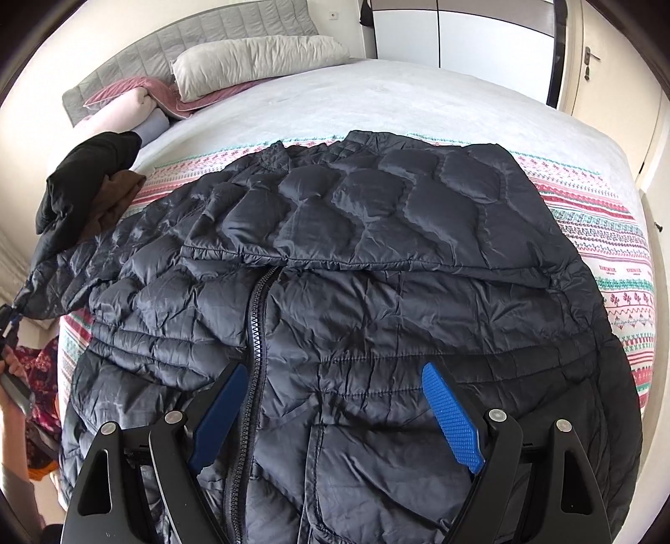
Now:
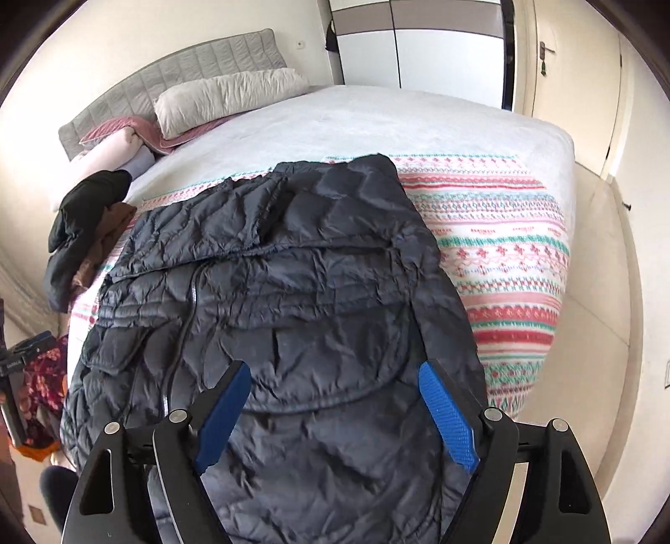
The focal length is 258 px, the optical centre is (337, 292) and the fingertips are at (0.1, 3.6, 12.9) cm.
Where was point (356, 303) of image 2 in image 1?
[540, 377]
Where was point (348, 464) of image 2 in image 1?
out of view
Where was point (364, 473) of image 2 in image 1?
out of view
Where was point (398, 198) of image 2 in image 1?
[548, 217]
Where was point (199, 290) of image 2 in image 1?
[268, 330]
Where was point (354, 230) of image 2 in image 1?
[524, 260]
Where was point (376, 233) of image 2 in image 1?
[540, 267]
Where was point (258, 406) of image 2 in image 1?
out of view
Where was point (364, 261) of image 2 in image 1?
[540, 310]
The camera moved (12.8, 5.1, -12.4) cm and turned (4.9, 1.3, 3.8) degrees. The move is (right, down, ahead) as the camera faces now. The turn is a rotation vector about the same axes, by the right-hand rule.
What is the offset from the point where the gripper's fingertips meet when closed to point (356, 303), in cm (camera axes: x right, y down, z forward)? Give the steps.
Match in image 1: (540, 377)
Lens distortion: too large to triangulate
Depth by eye ≈ 24.5 cm
Right of the camera = (x − centre x) × depth / focal length = (356 − 337) × 24.5 / 258 = 1.8 cm
Down from the camera = (y − centre y) × depth / focal length = (303 − 292) × 24.5 / 258 = 1.0 cm
From the fingertips = (right, down, depth) − fingertips = (1.8, 1.0, 24.5) − (0.1, 3.6, 12.9) = (1.7, -2.6, 11.6) cm
Would the fingertips close on that exact spot? no
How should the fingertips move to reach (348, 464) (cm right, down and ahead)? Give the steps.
Match in image 1: out of view, so can't triangulate
Depth by eye ≈ 15.0 cm
Right of the camera ≈ 0.8 cm
Down from the camera ≈ 12.0 cm
From the fingertips = (right, down, depth) − fingertips = (0.8, 12.0, 15.0) − (0.1, 3.6, 12.9) = (0.7, 8.4, 2.1) cm
Would the fingertips close on that exact spot? no
